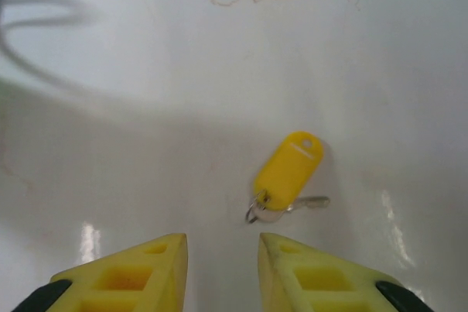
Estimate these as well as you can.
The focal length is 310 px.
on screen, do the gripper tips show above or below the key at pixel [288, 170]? Below.
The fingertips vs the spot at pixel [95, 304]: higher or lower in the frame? Higher.
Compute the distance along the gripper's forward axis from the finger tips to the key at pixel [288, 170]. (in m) About 0.066 metres.
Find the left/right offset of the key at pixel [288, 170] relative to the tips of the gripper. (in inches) Right 1.3 inches.
